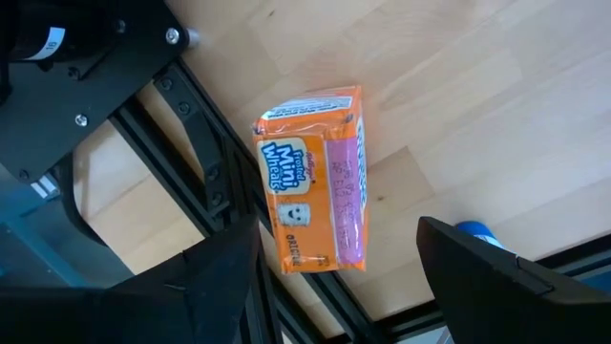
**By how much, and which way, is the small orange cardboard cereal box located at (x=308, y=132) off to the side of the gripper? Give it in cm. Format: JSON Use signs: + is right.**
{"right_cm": -1.0}

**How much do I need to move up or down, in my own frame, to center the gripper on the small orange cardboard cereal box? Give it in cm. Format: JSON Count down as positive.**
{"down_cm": -3.2}

